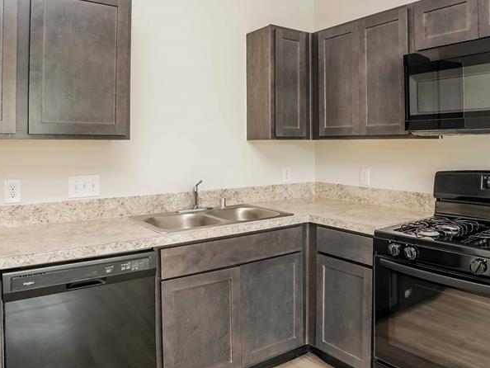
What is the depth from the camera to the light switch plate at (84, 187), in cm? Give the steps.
Edge pixels: (68, 186), (100, 186)
True size across the view ~ 18.8 cm
Size in pixels = 100 - 68 = 32 px
Focal length ~ 420 px
Depth = focal length * true size / size in pixels = 420 * 18.8 / 32 = 246.8 cm
